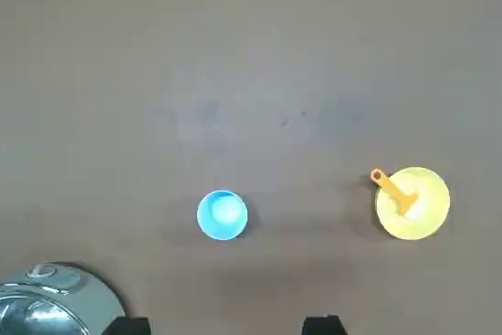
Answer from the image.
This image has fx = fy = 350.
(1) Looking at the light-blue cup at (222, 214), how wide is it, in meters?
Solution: Roughly 0.080 m.
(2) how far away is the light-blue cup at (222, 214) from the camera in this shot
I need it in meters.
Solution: About 0.611 m.
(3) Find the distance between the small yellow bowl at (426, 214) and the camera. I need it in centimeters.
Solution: Estimated at 60.1 cm.
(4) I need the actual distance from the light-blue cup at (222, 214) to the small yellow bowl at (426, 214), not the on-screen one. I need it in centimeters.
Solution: I get 35.0 cm.
